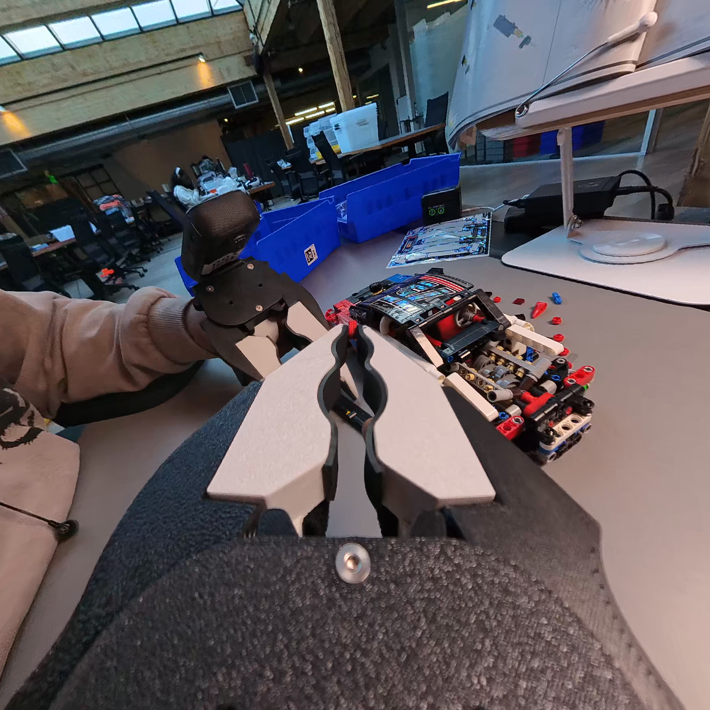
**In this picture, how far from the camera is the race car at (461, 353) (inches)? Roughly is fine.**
8 inches

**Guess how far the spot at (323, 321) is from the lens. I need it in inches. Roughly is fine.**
11 inches

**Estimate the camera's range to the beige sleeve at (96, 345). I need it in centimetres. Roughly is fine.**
34 centimetres

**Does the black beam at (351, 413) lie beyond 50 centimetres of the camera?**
No

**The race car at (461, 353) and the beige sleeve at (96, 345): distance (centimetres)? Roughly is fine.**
39 centimetres

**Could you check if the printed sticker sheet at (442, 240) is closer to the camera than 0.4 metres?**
No

